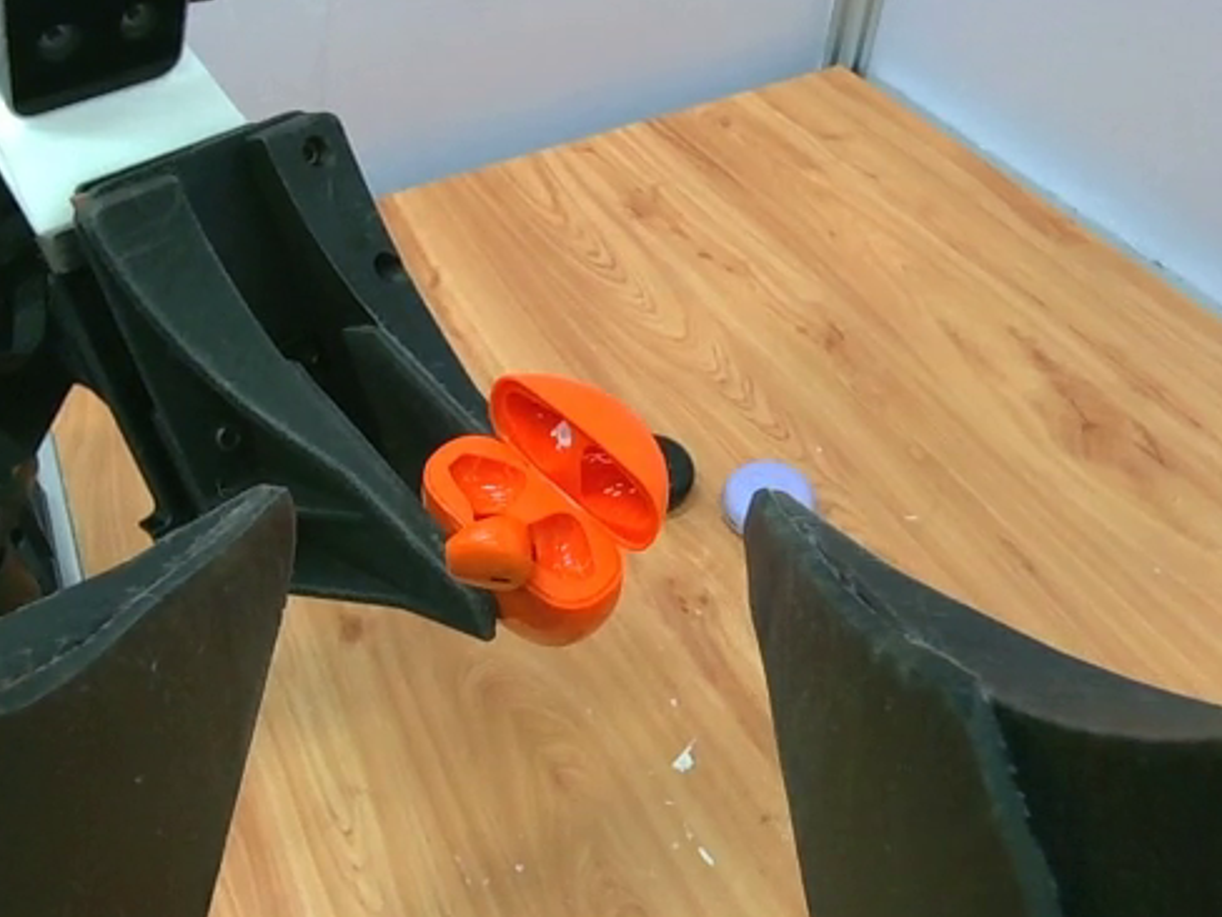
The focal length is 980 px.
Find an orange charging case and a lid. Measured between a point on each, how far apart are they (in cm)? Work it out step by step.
Orange charging case: pixel (542, 504), depth ≈ 19.4 cm
Lid: pixel (579, 437), depth ≈ 19.6 cm
Difference in the image plane ≈ 1.5 cm
Depth difference = 19.6 − 19.4 = 0.2 cm
Distance = √(difference in the image plane² + depth difference²) = √(1.5² + 0.2²) = 1.5 cm
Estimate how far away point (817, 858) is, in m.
0.11
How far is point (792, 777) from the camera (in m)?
0.12
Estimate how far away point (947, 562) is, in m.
0.51
